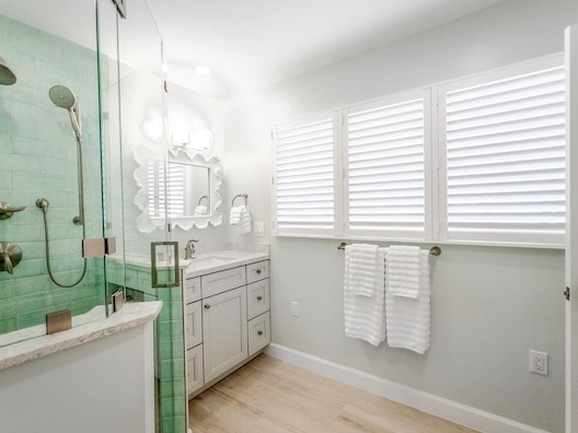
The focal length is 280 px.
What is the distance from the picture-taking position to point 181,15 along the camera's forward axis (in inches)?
64.3

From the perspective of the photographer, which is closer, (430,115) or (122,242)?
(122,242)

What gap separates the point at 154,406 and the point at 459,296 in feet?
5.81

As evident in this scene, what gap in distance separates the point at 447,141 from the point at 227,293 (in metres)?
1.82

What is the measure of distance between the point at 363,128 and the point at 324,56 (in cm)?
64

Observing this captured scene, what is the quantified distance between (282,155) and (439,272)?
149 cm

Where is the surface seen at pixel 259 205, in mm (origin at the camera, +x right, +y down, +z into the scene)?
(-282, -108, 2609)

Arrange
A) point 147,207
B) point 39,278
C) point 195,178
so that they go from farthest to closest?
point 195,178
point 147,207
point 39,278

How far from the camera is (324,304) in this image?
2279 mm

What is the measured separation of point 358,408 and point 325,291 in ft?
2.62

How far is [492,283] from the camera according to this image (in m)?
1.68

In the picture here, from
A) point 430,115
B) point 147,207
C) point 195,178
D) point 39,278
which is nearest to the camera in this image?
point 39,278

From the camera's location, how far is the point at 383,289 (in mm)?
1958

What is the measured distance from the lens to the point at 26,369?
763 mm

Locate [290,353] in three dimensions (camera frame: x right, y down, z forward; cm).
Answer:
(1, 119, 242)

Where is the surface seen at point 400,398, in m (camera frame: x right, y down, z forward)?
(0.75, 1.25, 1.94)

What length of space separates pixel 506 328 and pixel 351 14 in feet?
6.69

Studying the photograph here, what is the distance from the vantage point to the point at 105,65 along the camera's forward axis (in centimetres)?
117

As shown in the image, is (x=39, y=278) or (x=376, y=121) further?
(x=376, y=121)

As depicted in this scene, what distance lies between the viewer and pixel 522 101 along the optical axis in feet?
5.14

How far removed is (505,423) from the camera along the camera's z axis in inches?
64.6

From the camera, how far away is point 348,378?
2.15 m

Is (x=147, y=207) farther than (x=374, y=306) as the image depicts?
No
